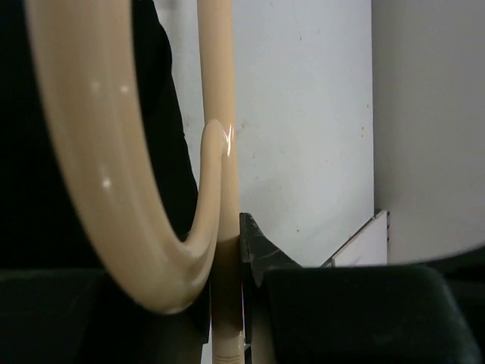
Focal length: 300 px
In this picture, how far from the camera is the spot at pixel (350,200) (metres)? 0.463 metres
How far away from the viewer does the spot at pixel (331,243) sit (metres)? 0.442 metres
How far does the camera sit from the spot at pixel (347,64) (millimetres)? 398 millimetres
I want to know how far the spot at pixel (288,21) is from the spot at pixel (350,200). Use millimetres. 281 millimetres
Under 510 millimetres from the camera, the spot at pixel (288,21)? yes
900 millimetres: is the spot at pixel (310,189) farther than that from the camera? no
